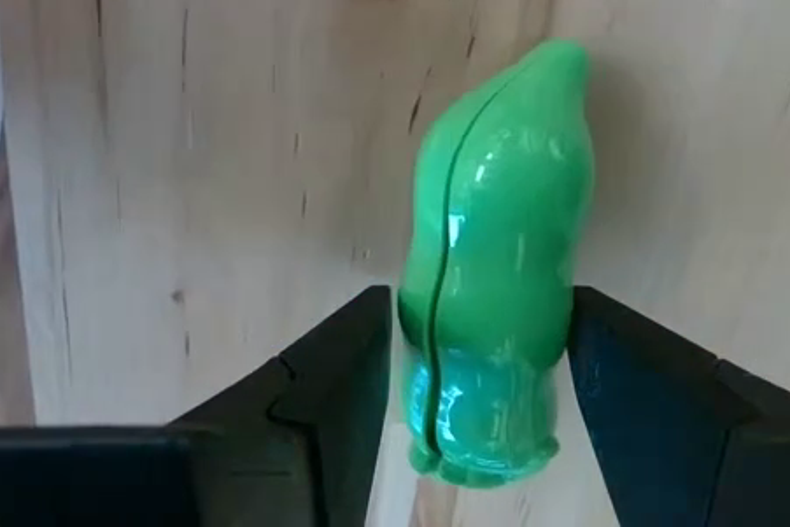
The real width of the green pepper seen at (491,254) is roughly 2.6 cm.
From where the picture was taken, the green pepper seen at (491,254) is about 8.4 cm away.
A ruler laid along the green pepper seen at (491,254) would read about 6.9 cm.
